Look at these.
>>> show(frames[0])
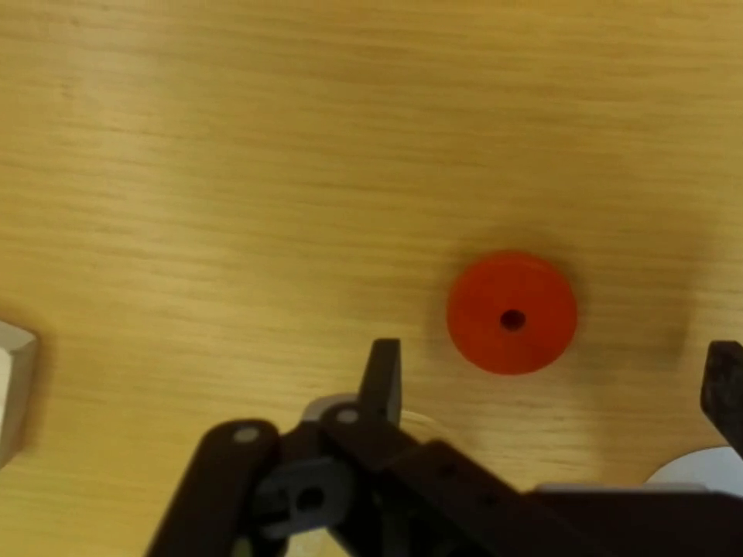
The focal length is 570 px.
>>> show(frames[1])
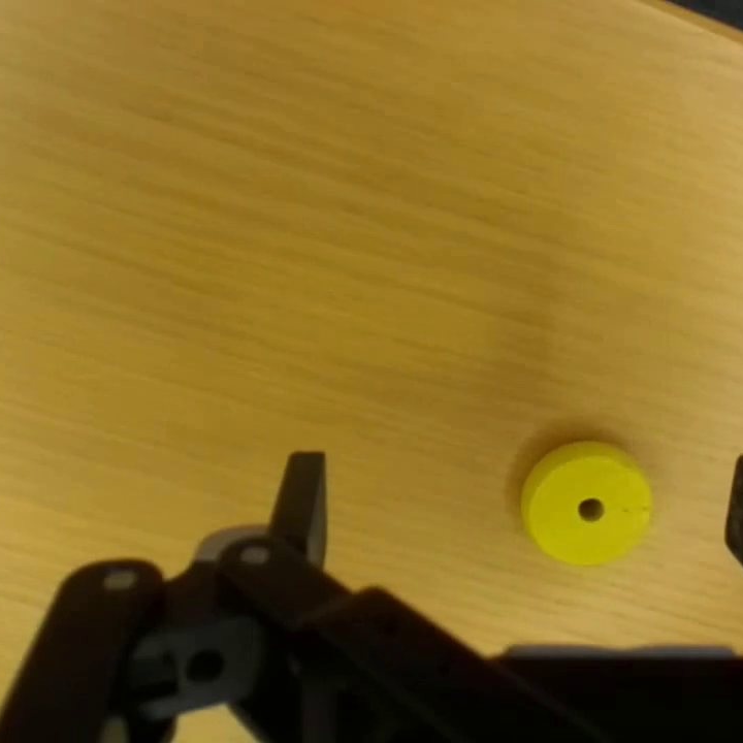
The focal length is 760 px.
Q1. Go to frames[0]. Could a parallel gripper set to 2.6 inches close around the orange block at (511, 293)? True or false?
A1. True

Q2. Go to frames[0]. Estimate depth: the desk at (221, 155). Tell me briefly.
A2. 6.2 inches or so.

